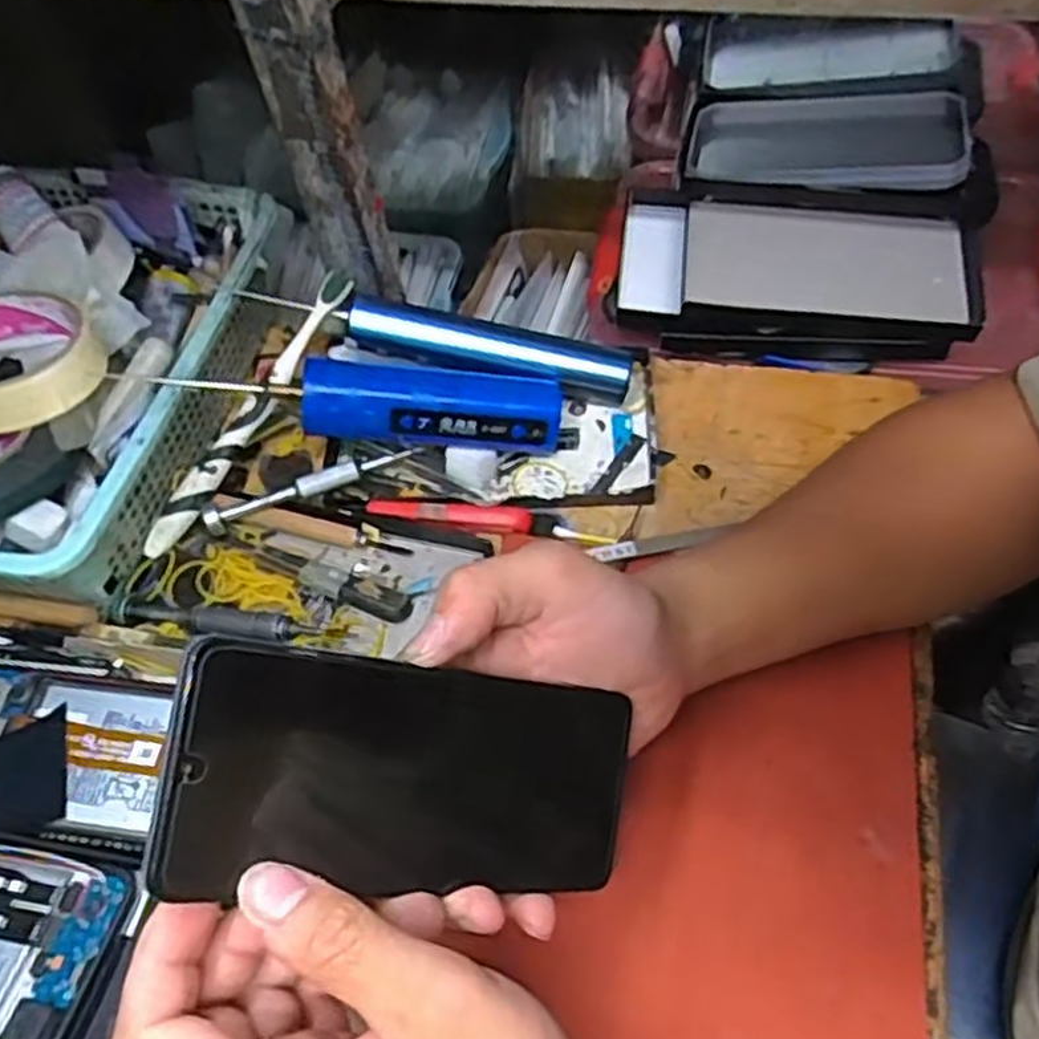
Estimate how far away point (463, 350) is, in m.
0.48
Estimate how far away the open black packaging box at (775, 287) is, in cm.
55.3
